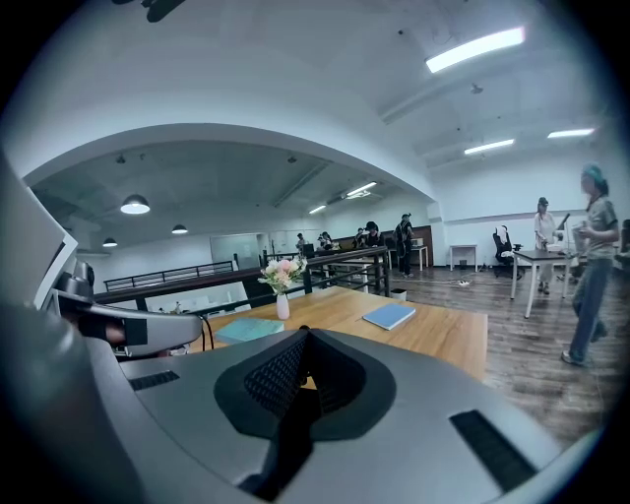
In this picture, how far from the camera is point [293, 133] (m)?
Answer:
1.130
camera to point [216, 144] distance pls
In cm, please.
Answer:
216.4
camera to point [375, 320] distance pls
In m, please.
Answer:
0.560
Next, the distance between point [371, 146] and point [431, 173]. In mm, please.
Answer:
3453
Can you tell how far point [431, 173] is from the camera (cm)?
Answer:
352.6
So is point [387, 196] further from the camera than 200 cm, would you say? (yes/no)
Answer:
yes
